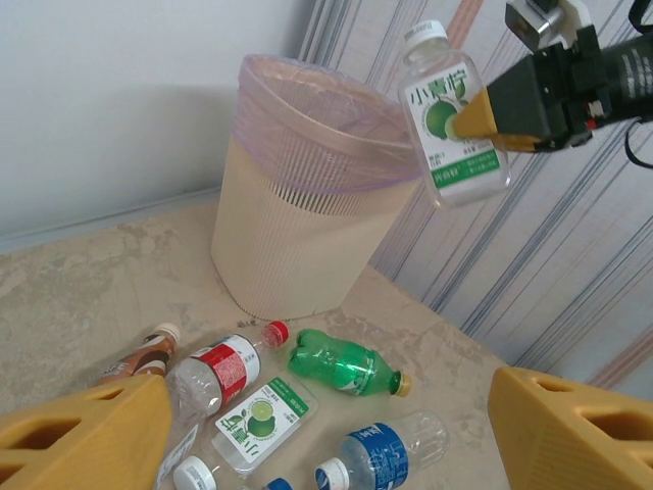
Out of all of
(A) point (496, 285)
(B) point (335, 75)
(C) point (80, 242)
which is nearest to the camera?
(C) point (80, 242)

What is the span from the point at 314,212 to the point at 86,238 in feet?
1.172

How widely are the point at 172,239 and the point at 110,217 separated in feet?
0.395

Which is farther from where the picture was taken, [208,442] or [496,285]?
[496,285]

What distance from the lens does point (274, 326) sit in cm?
52.1

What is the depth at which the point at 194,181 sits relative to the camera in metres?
0.852

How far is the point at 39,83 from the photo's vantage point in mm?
517

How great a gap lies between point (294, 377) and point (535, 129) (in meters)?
0.377

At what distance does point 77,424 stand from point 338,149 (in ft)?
1.208

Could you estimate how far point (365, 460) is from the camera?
0.392 m

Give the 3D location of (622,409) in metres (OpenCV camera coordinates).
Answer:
(0.053, 0.030, 0.070)

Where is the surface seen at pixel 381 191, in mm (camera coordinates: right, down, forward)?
(70, -61, 473)

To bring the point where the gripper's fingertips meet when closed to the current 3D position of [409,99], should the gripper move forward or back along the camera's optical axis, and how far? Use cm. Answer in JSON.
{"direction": "forward", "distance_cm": 23.9}

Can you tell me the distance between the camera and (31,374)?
0.399 m

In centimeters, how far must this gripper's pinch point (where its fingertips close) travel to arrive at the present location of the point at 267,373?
43.0

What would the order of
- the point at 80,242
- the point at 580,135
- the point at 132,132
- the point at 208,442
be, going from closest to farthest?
the point at 580,135
the point at 208,442
the point at 80,242
the point at 132,132

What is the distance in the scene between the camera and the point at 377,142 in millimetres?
412

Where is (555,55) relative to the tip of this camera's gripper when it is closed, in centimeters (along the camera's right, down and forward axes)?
(16.4, -16.6, 18.5)

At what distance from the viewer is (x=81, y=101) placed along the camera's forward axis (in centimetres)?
57.2

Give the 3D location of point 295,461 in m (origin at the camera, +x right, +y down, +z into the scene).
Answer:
(-0.029, 0.235, 0.423)

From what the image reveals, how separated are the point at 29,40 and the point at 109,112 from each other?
144mm

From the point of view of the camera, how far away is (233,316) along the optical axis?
0.559 m

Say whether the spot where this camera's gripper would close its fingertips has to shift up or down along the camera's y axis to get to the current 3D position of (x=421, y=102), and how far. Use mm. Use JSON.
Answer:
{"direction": "up", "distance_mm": 150}

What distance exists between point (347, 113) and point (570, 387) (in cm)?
62.0

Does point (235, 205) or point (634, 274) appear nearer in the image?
point (235, 205)

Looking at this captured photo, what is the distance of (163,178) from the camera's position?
2.558 feet

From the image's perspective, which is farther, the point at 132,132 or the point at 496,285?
the point at 496,285
